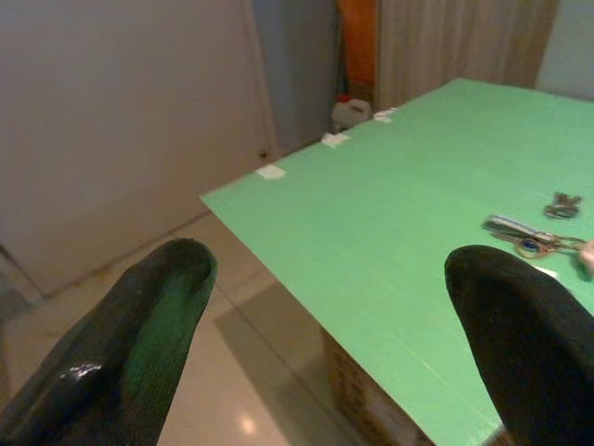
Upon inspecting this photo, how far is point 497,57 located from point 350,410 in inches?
32.65

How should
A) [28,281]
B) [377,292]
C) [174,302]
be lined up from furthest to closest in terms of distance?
[28,281] > [377,292] > [174,302]

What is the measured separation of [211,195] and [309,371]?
0.50 meters

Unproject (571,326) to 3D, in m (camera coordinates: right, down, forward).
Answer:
(0.045, 0.017, 0.061)

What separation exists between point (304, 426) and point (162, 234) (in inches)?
28.69

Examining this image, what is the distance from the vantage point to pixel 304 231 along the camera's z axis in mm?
461

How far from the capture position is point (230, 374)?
2.841 feet

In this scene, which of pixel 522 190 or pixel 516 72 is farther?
pixel 516 72

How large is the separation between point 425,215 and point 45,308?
1073 mm

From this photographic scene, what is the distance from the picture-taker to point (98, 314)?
65 mm

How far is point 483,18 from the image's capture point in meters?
0.82

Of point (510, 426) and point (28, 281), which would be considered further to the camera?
point (28, 281)

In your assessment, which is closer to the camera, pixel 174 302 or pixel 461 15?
pixel 174 302

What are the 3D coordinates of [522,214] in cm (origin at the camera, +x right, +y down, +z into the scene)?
(25.9, -1.1, 42.8)

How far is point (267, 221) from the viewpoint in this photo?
487 mm

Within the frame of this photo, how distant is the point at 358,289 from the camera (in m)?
0.38

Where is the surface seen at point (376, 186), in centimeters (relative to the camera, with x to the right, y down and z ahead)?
(10.8, -5.1, 51.5)

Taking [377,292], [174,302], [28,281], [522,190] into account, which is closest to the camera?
[174,302]

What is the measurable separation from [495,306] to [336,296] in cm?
30.0

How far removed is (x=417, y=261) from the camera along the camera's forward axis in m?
0.40

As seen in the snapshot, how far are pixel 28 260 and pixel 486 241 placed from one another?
1.09 meters

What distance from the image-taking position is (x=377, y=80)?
3.605ft

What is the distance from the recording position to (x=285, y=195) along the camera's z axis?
53.1cm
